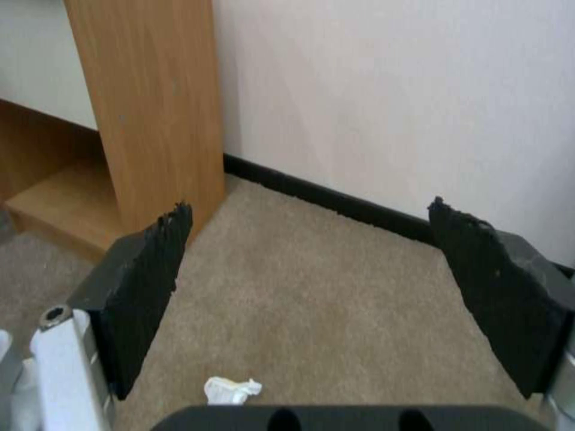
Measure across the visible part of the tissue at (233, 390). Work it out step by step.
True size ≈ 9.2 cm
Edge pixels: (203, 390), (260, 390)
Apparent size = 260 - 203 = 57 px
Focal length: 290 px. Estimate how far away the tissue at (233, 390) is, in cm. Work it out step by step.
Distance = focal length × true size / apparent size = 290 × 9.2 / 57 = 46.8 cm
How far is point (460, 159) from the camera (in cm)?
61.6
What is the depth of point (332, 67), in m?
0.647
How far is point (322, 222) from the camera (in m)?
0.767
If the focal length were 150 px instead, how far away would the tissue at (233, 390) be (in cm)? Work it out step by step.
Distance = focal length × true size / apparent size = 150 × 9.2 / 57 = 24.2 cm
